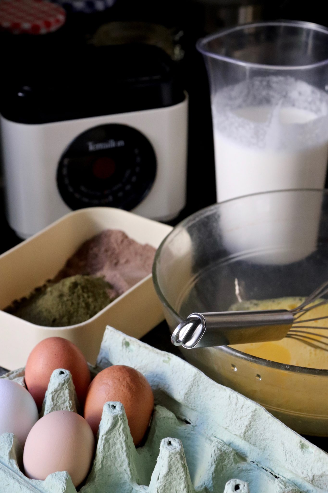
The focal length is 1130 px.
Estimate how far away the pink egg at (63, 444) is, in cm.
93.2
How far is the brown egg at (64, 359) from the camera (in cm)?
99.6
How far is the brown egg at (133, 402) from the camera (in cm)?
97.1
